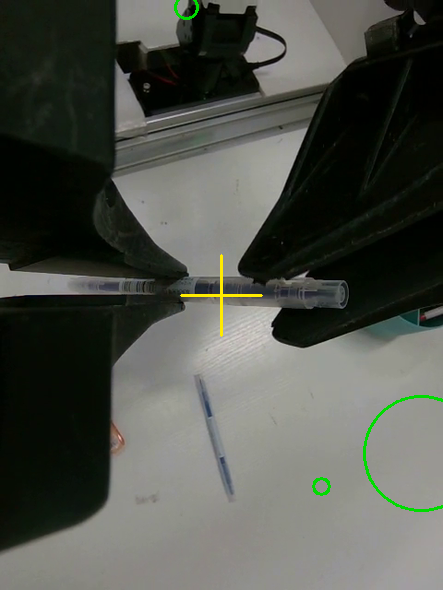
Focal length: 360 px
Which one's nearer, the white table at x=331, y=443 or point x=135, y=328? It's point x=135, y=328.
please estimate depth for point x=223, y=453 Close to 43.6 centimeters.
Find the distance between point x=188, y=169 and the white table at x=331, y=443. Best guess: 42.6 centimeters.
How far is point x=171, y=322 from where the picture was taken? It's 45.8 centimeters away.
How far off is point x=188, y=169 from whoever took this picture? Close to 52.0 centimeters.
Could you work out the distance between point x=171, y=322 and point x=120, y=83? ~35.6 centimeters
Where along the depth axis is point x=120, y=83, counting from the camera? Looks like 51.7 centimeters.
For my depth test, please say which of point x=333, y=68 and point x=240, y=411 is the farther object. Point x=333, y=68 is further away.
